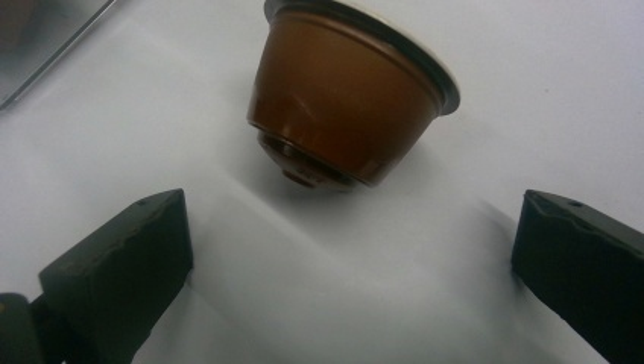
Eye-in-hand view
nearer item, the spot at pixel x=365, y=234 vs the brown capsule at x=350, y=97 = the brown capsule at x=350, y=97
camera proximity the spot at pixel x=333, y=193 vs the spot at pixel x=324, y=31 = the spot at pixel x=324, y=31
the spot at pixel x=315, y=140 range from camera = 7 centimeters
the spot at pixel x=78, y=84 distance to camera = 11 centimeters
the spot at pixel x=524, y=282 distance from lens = 9 centimeters
